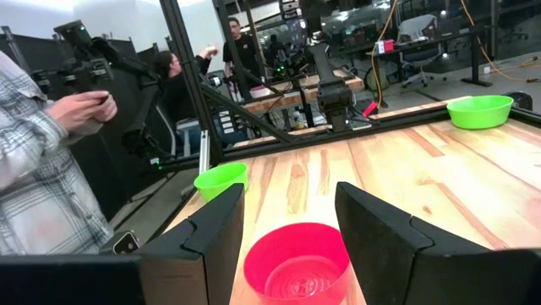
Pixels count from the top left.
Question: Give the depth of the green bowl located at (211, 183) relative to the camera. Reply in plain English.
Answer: Somewhere near 62.0 cm.

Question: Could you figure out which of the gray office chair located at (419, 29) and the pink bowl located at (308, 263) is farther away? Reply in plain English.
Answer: The gray office chair is deeper.

